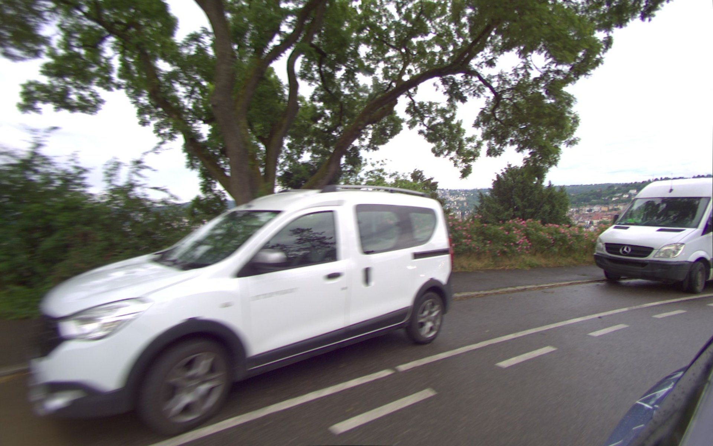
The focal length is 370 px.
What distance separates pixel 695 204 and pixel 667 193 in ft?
2.92

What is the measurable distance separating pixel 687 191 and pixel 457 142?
8.77 meters

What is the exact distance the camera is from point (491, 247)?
11.1m

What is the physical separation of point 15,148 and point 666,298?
11.2 m

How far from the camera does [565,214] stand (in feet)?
72.1

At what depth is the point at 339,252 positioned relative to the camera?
11.7 feet

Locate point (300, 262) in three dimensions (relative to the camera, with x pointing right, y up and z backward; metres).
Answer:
(-0.55, -0.46, -3.95)

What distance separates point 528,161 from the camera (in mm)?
13303

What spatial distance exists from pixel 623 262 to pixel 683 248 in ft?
3.68

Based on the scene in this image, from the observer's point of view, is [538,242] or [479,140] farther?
[479,140]

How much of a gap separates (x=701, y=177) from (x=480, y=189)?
47.7 feet

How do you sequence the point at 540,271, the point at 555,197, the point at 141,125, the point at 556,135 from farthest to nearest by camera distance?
1. the point at 555,197
2. the point at 141,125
3. the point at 556,135
4. the point at 540,271

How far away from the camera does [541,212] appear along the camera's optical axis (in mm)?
20003

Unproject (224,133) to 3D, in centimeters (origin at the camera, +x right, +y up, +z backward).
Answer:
(-259, 165, -747)

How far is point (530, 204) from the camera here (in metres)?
21.3

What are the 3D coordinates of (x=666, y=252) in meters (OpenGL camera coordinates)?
(6.79, -0.71, -7.95)

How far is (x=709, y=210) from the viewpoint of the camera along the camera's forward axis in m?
8.06

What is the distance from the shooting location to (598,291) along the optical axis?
7.87 m

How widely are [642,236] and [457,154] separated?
919 centimetres

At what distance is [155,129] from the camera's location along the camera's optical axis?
1403 cm

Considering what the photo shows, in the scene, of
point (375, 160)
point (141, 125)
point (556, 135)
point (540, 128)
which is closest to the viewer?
point (540, 128)

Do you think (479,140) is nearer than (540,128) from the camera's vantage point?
No
